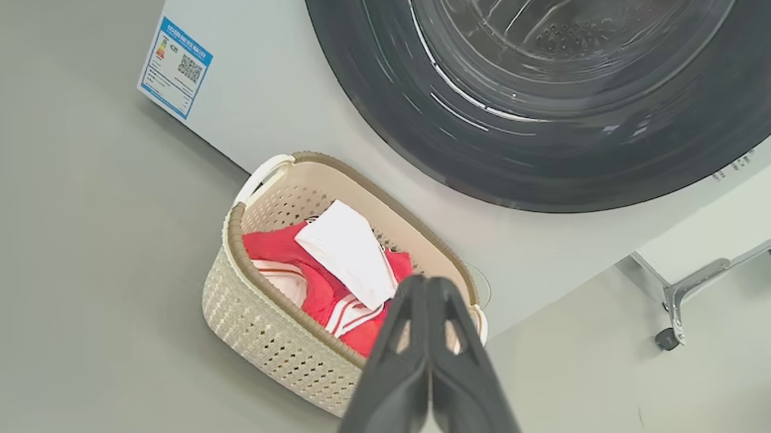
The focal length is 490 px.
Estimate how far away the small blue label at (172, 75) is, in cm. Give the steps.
True size: about 8.6 cm
Edge pixels: (162, 102), (188, 36)
Size in pixels = sqrt((188 - 162)^2 + (102 - 36)^2) = 71 px
Distance = focal length * true size / size in pixels = 490 * 8.6 / 71 = 59.4 cm
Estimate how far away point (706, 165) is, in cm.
45.0
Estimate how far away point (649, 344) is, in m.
1.201
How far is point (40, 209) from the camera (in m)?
0.430
